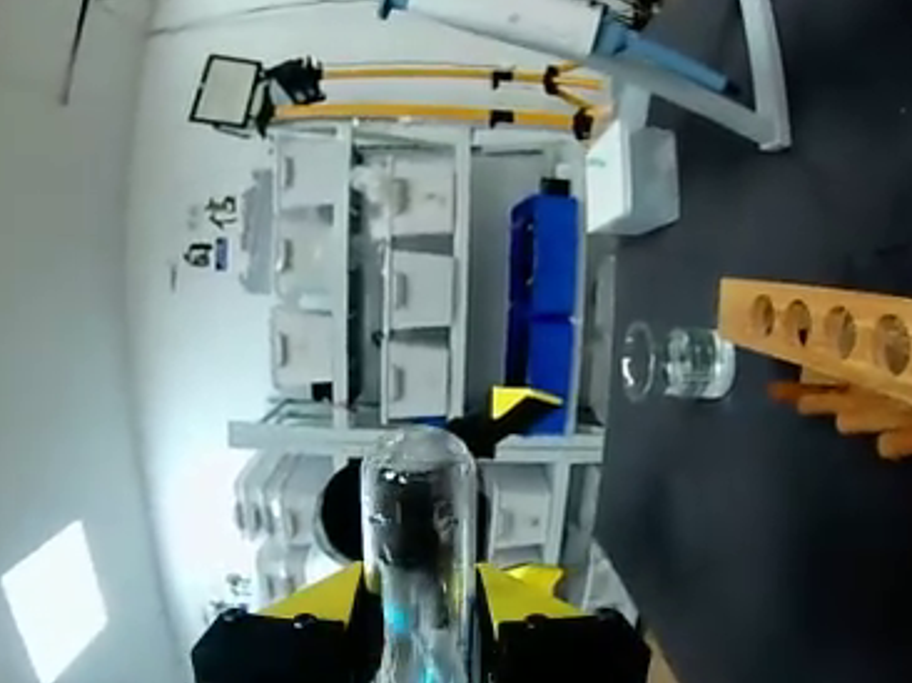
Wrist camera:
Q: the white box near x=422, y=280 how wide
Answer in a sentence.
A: Side to side, the width of the white box near x=422, y=280 is about 0.23 meters.
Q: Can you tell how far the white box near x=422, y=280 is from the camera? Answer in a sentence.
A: From where the picture was taken, the white box near x=422, y=280 is about 1.74 meters away.
